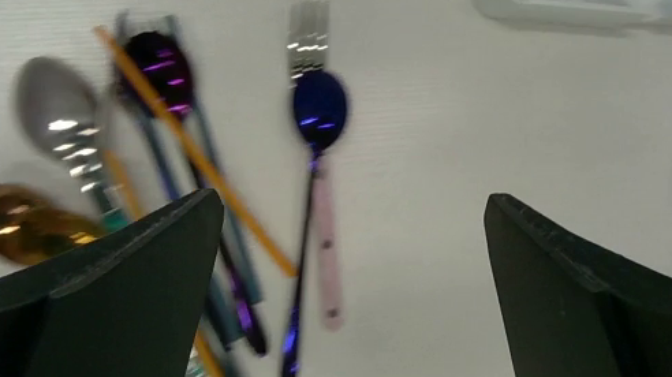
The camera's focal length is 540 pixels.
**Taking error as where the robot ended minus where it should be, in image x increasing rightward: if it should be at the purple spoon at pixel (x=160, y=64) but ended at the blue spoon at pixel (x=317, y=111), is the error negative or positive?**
positive

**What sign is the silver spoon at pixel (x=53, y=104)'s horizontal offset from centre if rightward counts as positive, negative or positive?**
negative

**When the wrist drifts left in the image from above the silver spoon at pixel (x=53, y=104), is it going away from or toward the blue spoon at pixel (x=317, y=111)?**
away from

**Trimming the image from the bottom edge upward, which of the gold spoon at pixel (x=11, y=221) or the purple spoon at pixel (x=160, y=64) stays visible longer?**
the purple spoon

